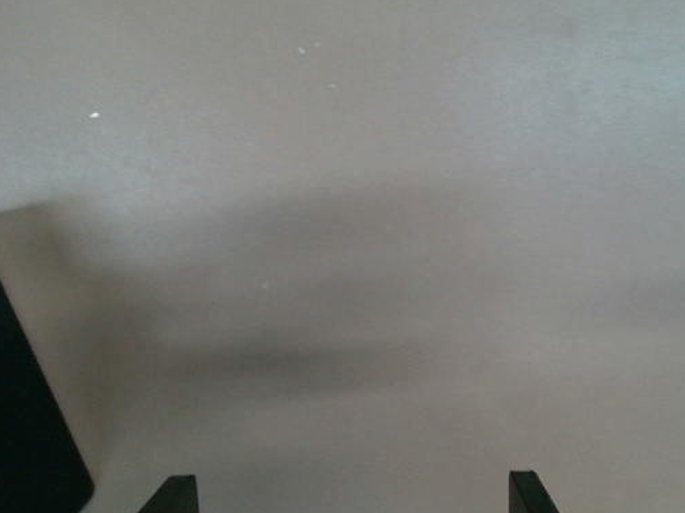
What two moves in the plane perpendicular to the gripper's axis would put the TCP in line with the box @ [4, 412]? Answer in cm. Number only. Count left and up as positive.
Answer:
[23.1, -3.7]
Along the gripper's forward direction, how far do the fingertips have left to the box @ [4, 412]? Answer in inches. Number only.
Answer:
6.5
